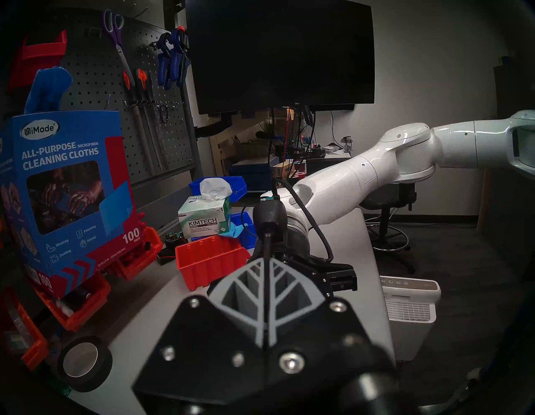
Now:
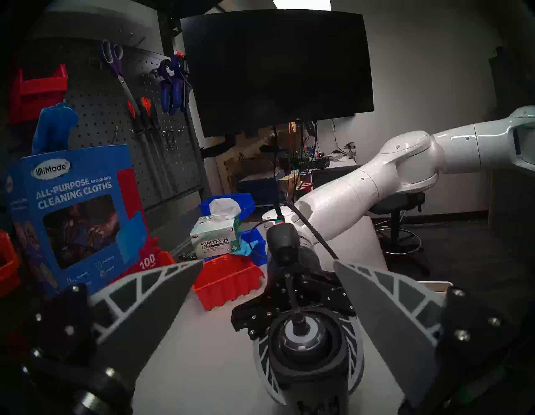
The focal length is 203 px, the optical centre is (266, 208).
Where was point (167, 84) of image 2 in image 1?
[165, 58]
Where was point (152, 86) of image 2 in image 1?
[149, 58]
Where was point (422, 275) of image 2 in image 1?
[408, 273]
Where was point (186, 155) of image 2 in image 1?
[179, 133]
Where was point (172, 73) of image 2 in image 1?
[171, 46]
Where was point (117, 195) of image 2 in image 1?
[103, 162]
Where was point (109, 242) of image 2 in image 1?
[92, 211]
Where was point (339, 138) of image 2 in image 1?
[336, 130]
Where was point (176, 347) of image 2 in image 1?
[156, 326]
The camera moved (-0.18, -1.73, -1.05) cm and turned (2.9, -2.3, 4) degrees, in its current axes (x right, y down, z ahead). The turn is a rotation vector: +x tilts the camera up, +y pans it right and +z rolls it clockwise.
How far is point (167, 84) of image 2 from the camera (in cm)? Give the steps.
Match in image 1: (165, 58)
Lens distortion: too large to triangulate
Depth by eye ≈ 59.3 cm
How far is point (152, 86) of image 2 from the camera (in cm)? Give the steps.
Match in image 1: (149, 58)
Lens distortion: too large to triangulate
Depth by eye ≈ 60.4 cm
